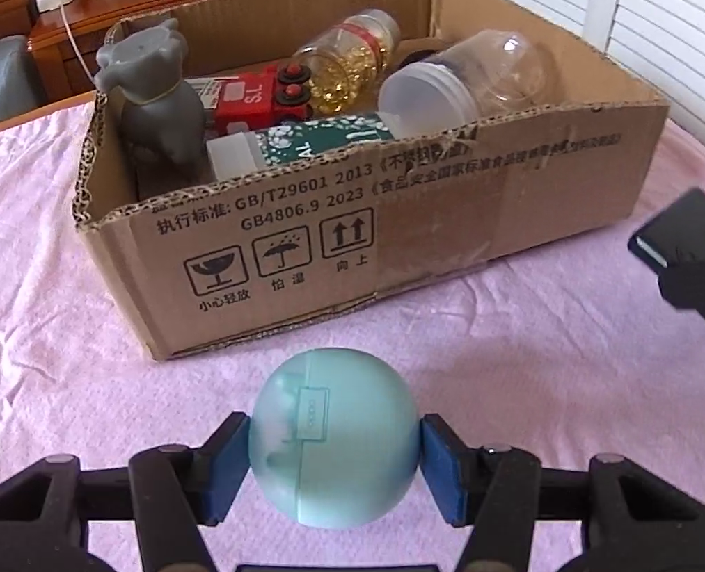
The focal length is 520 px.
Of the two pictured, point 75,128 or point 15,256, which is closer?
point 15,256

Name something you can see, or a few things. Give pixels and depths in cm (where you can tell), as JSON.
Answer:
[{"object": "green-white tube", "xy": [315, 144]}, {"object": "red toy vehicle", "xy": [259, 99], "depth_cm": 24.7}, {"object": "cardboard box", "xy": [413, 245], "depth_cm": 20.2}, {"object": "pale teal egg-shaped case", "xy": [334, 436], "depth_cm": 13.0}, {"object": "clear jar", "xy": [468, 82]}]

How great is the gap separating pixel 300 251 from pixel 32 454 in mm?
136

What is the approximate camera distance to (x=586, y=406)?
187 millimetres

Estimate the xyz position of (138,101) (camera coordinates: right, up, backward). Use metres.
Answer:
(-0.099, 0.087, -0.217)

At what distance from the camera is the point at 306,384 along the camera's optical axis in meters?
0.139

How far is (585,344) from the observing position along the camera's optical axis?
207mm

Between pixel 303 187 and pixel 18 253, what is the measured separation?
190mm

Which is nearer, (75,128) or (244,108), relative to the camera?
(244,108)

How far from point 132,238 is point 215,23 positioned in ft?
0.826

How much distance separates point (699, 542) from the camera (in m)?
0.057

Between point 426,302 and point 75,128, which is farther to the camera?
point 75,128

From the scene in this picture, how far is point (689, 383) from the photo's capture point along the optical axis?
0.626 ft

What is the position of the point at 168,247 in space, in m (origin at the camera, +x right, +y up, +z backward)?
(-0.059, 0.012, -0.158)

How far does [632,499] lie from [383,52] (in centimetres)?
29.0

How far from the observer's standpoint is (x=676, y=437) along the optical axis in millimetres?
175

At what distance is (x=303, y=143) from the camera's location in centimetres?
20.3

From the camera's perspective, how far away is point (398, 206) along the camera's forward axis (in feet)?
0.601
